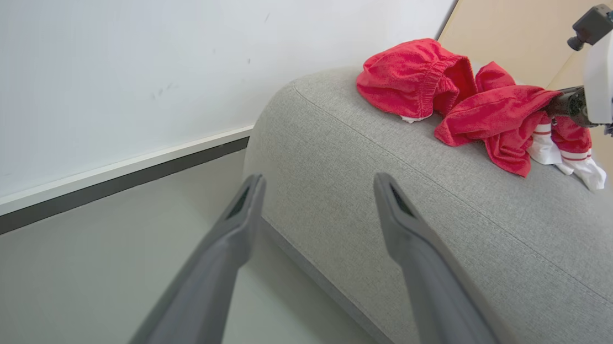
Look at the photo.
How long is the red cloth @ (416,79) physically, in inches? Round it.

6

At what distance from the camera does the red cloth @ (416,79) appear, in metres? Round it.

0.32

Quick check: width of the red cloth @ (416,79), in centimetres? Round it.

10

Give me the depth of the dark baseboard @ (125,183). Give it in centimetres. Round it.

53

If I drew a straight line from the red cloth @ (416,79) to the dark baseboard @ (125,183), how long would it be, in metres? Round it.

0.56

